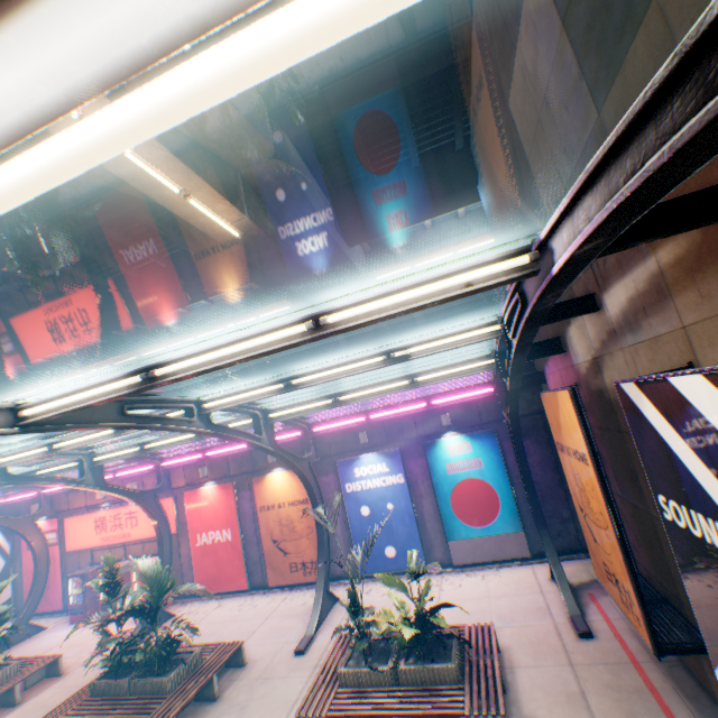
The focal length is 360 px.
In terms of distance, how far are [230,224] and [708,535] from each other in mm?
11824

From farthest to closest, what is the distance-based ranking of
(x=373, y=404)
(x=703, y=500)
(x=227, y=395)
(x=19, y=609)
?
(x=19, y=609) → (x=373, y=404) → (x=227, y=395) → (x=703, y=500)

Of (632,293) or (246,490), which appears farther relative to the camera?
(246,490)

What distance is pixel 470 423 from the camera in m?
13.2

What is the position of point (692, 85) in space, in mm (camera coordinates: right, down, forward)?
(1277, -1046, 1374)

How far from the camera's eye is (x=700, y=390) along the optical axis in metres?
2.87

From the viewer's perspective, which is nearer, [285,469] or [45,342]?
[285,469]

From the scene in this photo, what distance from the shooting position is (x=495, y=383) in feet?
39.3

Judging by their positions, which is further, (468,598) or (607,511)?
(468,598)

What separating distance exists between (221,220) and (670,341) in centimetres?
1073

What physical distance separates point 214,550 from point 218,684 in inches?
278

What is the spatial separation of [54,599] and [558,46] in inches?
1073

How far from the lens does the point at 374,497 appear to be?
544 inches

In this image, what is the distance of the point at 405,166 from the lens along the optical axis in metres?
14.4

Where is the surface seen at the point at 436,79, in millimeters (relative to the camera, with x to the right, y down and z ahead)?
(2377, -8534, 10945)

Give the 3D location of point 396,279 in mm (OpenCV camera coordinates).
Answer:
(3805, -8007, 36344)

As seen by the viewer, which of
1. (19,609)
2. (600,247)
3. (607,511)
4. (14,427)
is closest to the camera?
(600,247)

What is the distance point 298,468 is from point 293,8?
1269 centimetres

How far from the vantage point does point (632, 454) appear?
666 centimetres

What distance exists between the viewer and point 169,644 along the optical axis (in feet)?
28.0

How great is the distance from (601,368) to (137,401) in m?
9.07

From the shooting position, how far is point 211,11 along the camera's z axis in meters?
0.66

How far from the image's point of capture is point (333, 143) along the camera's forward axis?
42.4ft
